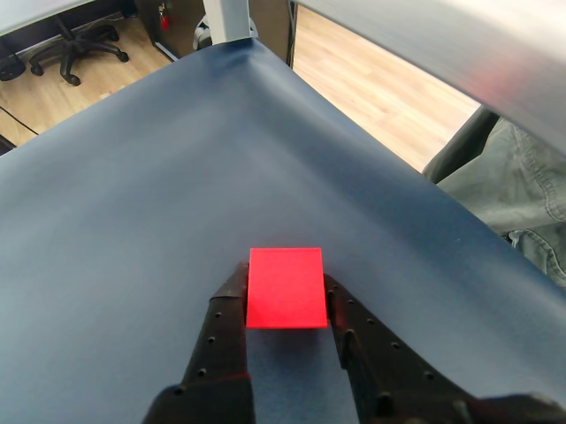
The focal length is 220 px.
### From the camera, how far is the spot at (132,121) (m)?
0.193 m, roughly.

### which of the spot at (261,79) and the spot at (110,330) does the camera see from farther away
The spot at (261,79) is the more distant one.

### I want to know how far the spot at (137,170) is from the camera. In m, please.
The camera is 0.174 m from the spot at (137,170).

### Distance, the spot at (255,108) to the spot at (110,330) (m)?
approx 0.198 m

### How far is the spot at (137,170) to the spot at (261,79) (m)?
0.143 m

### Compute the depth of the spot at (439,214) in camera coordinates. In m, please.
It's 0.161 m away.

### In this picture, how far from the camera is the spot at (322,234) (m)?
It's 0.154 m away.

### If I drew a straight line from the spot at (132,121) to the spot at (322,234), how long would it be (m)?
Straight line: 0.191 m.

